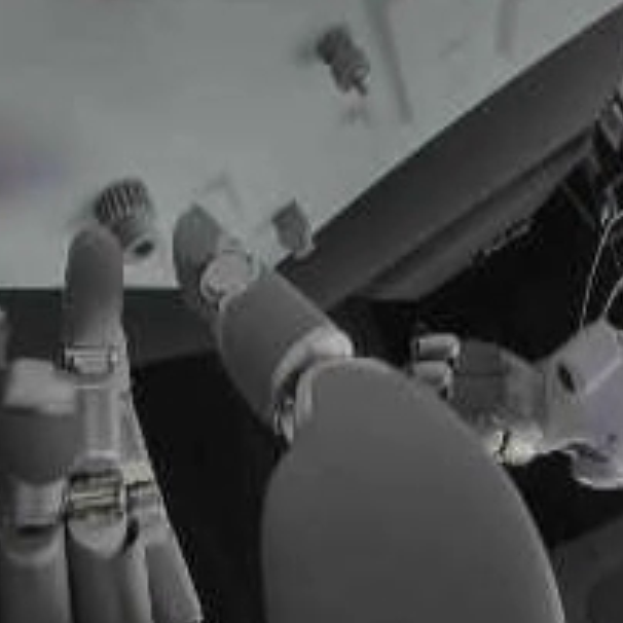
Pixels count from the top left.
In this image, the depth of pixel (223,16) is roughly 11 cm.
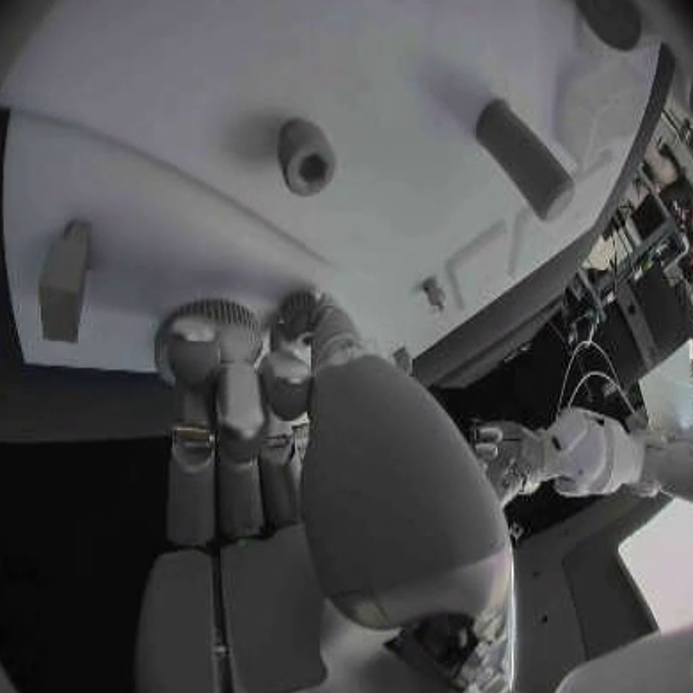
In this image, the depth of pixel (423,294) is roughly 19 cm.
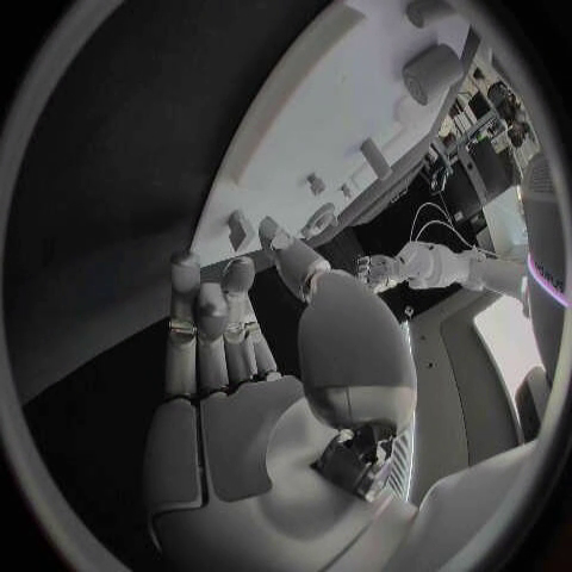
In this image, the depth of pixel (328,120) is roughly 8 cm.
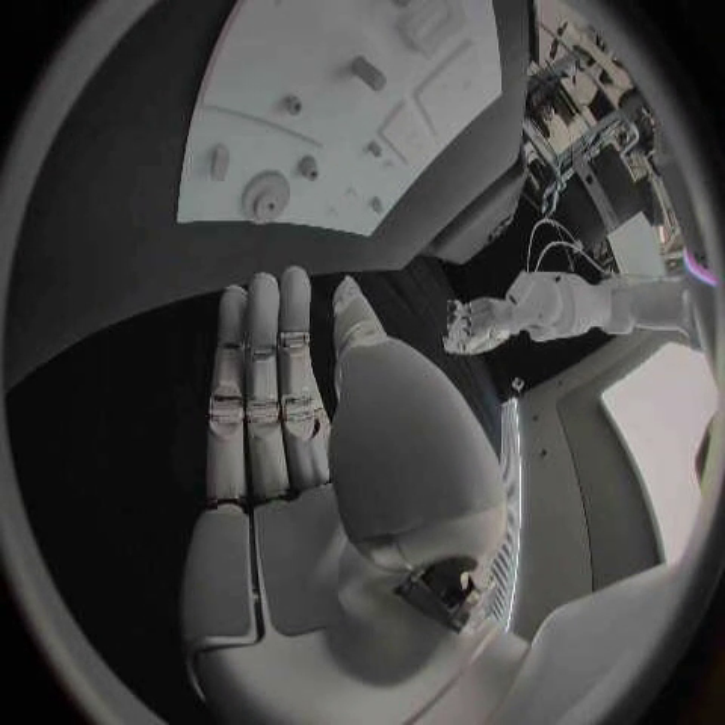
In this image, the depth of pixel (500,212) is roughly 97 cm.
